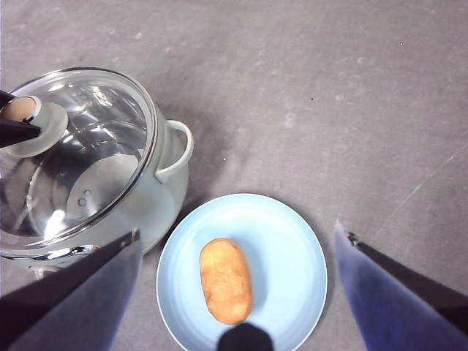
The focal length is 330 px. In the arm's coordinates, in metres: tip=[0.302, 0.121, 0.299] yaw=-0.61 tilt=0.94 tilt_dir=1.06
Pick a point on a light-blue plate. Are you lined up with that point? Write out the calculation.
Light-blue plate: pixel (280, 245)
Going straight down, the gripper lands at: (268, 332)
Offset right in the image: about 0.019 m
Offset up in the image: about 0.098 m
Image right, in the arm's axes = (cos(yaw), sin(yaw)) = (cos(-0.61), sin(-0.61)) = (0.820, -0.573)
Image up, in the arm's axes = (-sin(yaw), cos(yaw)) = (0.573, 0.820)
Move = offset right * image right + offset up * image up = 0.019 * (0.820, -0.573) + 0.098 * (0.573, 0.820) = (0.072, 0.069) m
Goal = tip + move = (0.302, 0.121) + (0.072, 0.069) = (0.374, 0.190) m
Length of the move = sqrt(0.072^2 + 0.069^2) = 0.100 m
Lined up (within 0.02 m)? 0.100 >= 0.02, so no
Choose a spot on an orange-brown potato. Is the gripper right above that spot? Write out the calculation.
Orange-brown potato: pixel (235, 289)
Going straight down, the gripper lands at: (268, 332)
Offset right in the image: about -0.031 m
Offset up in the image: about 0.034 m
Image right, in the arm's axes = (cos(yaw), sin(yaw)) = (cos(-0.61), sin(-0.61)) = (0.820, -0.573)
Image up, in the arm's axes = (-sin(yaw), cos(yaw)) = (0.573, 0.820)
Move = offset right * image right + offset up * image up = -0.031 * (0.820, -0.573) + 0.034 * (0.573, 0.820) = (-0.006, 0.046) m
Goal = tip + move = (0.302, 0.121) + (-0.006, 0.046) = (0.296, 0.167) m
Length of the move = sqrt((-0.006)^2 + 0.046^2) = 0.046 m
Lined up (within 0.02 m)? 0.046 >= 0.02, so no
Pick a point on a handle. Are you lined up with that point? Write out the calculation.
Handle: pixel (163, 175)
Going straight down, the gripper lands at: (268, 332)
Offset right in the image: about -0.103 m
Offset up in the image: about 0.140 m
Image right, in the arm's axes = (cos(yaw), sin(yaw)) = (cos(-0.61), sin(-0.61)) = (0.820, -0.573)
Image up, in the arm's axes = (-sin(yaw), cos(yaw)) = (0.573, 0.820)
Move = offset right * image right + offset up * image up = -0.103 * (0.820, -0.573) + 0.140 * (0.573, 0.820) = (-0.004, 0.174) m
Goal = tip + move = (0.302, 0.121) + (-0.004, 0.174) = (0.298, 0.295) m
Length of the move = sqrt((-0.004)^2 + 0.174^2) = 0.174 m
Lined up (within 0.02 m)? 0.174 >= 0.02, so no
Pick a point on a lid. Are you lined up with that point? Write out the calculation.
Lid: pixel (55, 190)
Going straight down, the gripper lands at: (268, 332)
Offset right in the image: about -0.295 m
Offset up in the image: about 0.182 m
Image right, in the arm's axes = (cos(yaw), sin(yaw)) = (cos(-0.61), sin(-0.61)) = (0.820, -0.573)
Image up, in the arm's axes = (-sin(yaw), cos(yaw)) = (0.573, 0.820)
Move = offset right * image right + offset up * image up = -0.295 * (0.820, -0.573) + 0.182 * (0.573, 0.820) = (-0.138, 0.318) m
Goal = tip + move = (0.302, 0.121) + (-0.138, 0.318) = (0.164, 0.439) m
Length of the move = sqrt((-0.138)^2 + 0.318^2) = 0.347 m
Lined up (within 0.02 m)? 0.347 >= 0.02, so no
